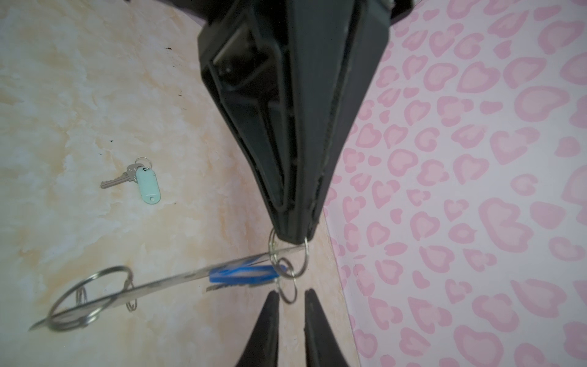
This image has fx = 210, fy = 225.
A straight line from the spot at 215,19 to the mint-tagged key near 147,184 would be 10.5 inches long.
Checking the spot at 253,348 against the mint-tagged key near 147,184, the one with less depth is the spot at 253,348.
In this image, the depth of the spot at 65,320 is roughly 7.2 inches.
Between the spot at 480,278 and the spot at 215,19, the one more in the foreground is the spot at 215,19.
